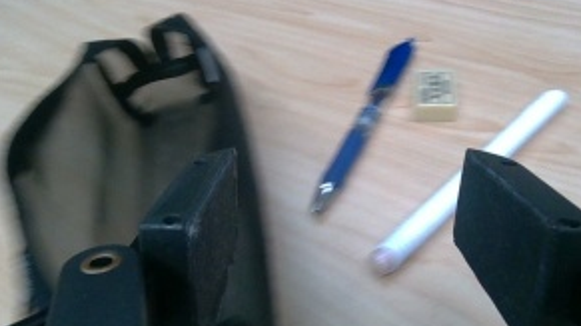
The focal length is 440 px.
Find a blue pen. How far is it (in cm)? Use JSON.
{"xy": [398, 59], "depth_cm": 27.8}
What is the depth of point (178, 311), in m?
0.074
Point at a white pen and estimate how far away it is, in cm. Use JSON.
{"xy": [436, 211], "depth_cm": 20.1}
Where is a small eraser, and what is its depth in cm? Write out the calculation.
Pixel: (436, 89)
Opposite edges: (414, 96), (456, 96)
Apparent size = 456 − 414 = 42 px
Real size ≈ 2.3 cm
Depth = focal length × real size ÷ apparent size = 440 × 2.3 ÷ 42 = 24.1 cm
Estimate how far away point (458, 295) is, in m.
0.184
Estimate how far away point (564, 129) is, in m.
0.234
